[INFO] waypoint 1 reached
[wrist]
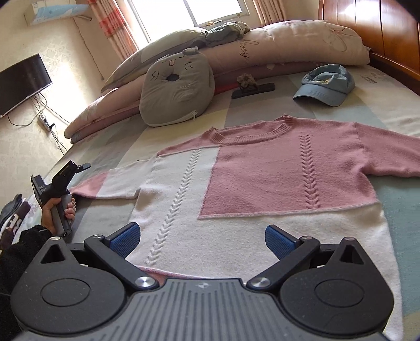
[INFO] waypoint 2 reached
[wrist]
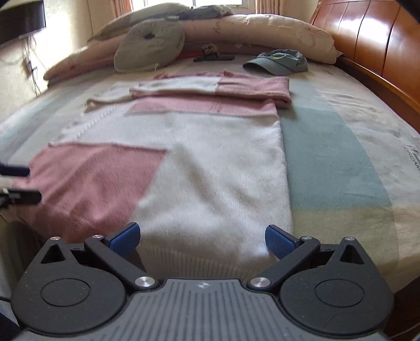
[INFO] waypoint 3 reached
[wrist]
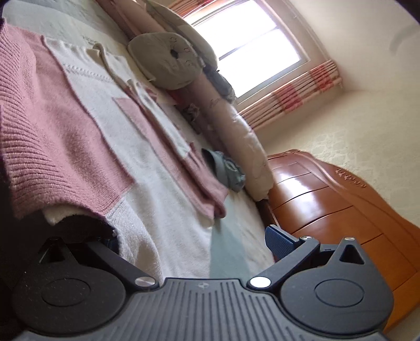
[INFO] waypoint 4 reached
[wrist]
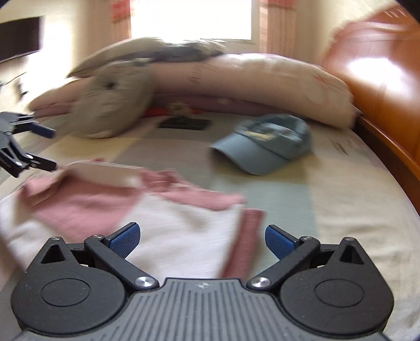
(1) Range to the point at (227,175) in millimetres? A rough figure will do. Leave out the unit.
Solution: 352
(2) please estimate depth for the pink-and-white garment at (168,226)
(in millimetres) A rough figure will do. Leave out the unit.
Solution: 229
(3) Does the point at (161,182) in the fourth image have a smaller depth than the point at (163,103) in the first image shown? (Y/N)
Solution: Y.
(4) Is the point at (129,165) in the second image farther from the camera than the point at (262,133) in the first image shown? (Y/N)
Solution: N.
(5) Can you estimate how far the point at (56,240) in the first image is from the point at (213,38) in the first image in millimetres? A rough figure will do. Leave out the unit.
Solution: 895
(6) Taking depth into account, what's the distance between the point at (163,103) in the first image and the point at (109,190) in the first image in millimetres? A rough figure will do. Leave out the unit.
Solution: 363
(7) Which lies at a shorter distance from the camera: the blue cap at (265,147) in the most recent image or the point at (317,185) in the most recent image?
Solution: point at (317,185) in the most recent image
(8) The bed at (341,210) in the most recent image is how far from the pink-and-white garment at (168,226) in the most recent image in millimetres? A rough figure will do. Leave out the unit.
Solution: 274
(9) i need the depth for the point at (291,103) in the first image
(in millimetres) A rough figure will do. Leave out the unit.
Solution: 482
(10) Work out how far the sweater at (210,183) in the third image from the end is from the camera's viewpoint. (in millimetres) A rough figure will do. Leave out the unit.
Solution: 191
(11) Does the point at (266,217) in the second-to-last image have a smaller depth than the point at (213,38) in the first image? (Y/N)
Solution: N.
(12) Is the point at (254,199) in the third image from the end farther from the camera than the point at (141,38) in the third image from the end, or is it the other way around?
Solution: point at (141,38) in the third image from the end
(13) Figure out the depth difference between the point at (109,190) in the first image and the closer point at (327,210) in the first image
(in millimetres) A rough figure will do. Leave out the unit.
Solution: 267
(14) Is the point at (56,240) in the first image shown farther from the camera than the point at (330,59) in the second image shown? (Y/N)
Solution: N.
